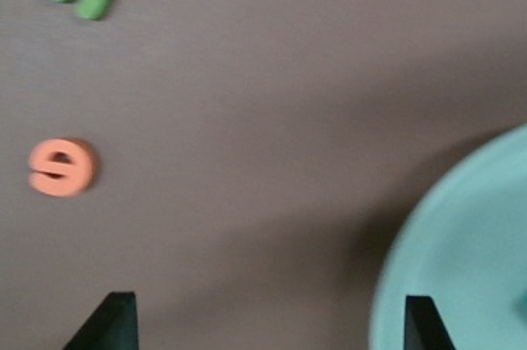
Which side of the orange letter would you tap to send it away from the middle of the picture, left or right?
right

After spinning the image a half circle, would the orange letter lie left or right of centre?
right

